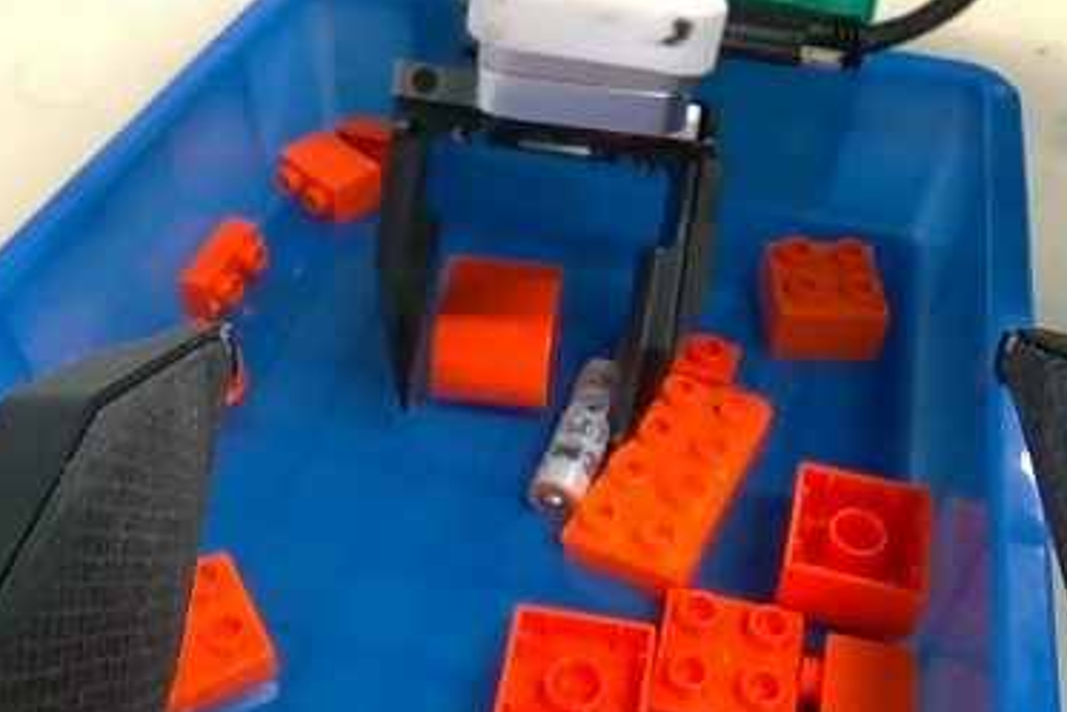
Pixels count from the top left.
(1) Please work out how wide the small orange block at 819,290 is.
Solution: 0.032m
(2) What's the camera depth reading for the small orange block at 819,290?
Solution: 0.300m
